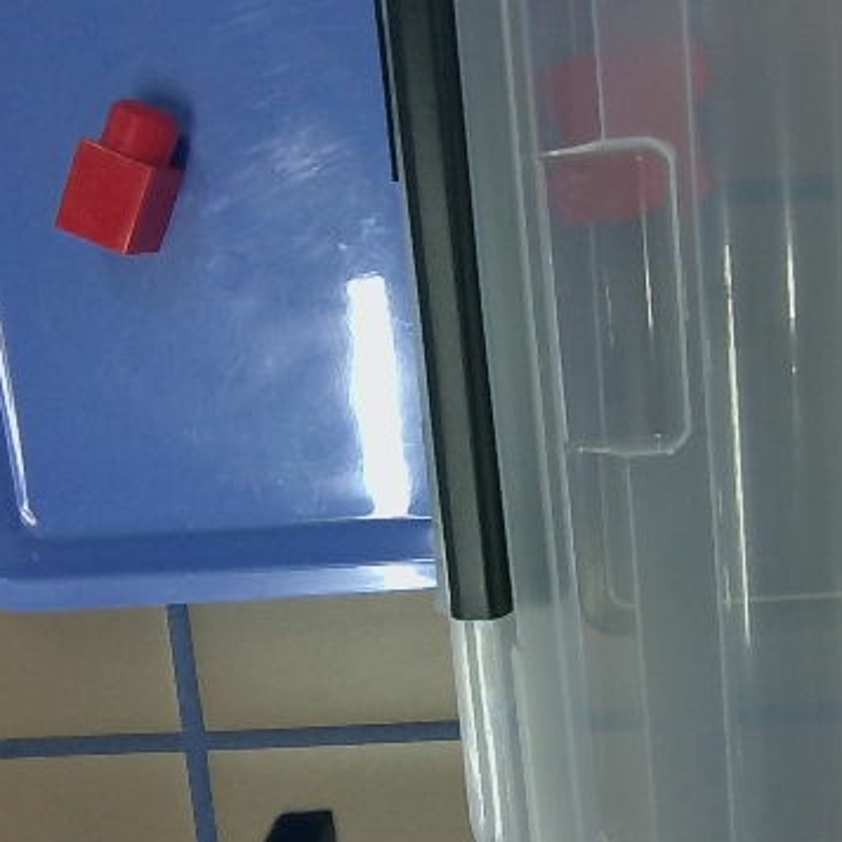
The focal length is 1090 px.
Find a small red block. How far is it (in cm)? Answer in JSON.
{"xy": [126, 185], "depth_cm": 43.6}
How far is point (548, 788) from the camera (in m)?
0.313
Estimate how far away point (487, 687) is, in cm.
31.4
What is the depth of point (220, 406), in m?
0.478
